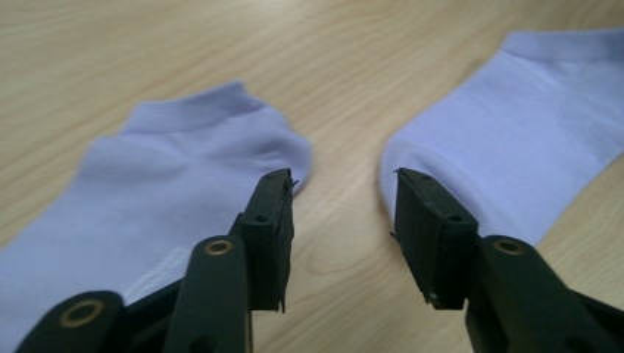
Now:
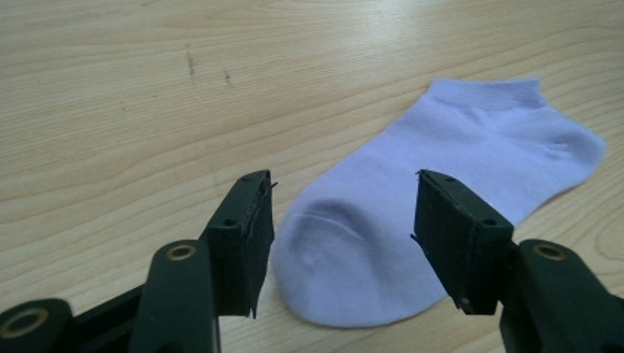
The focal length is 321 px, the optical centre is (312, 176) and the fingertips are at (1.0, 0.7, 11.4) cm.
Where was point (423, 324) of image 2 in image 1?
out of view
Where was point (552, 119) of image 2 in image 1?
[260, 126]
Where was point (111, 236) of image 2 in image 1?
out of view
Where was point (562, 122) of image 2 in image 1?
[267, 128]
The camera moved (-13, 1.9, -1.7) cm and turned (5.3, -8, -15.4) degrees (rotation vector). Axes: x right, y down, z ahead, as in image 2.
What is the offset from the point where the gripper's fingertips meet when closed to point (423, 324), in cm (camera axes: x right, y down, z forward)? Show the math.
In image 1: out of view, so can't triangulate
Estimated depth ≈ 13.7 cm
Right of the camera = (x - centre x) * depth / focal length = (423 - 312) * 13.7 / 321 = 4.7 cm
Down from the camera = (y - centre y) * depth / focal length = (324 - 176) * 13.7 / 321 = 6.3 cm
Offset = (right, down, depth) - fingertips = (4.7, 6.3, 13.7) - (1.0, 0.7, 11.4) = (3.7, 5.6, 2.3) cm
Between the fingers? no
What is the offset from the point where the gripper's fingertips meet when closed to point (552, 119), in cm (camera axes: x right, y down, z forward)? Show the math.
In image 1: (260, 126)
Lens distortion: small
With the camera's turn undone = (260, 126) rotated by (-5.3, 8, 15.4) degrees = (316, 150)
Parallax in x = 316 - 552 = -236 px
Pixels from centre = 316 - 312 = 4 px
Depth = (focal length * move right - pixels from centre * move ahead) / parallax = (321 * (-13) - 4 * (-1.7)) / (-236) = (-4173 - (-6.8)) / (-236) = -4166.2 / (-236) = 17.7 cm
Right of the camera ≈ 13.5 cm
Down from the camera ≈ -3.2 cm
Offset = (right, down, depth) - fingertips = (13.5, -3.2, 17.7) - (1.0, 0.7, 11.4) = (12.5, -3.9, 6.3) cm
Between the fingers? no
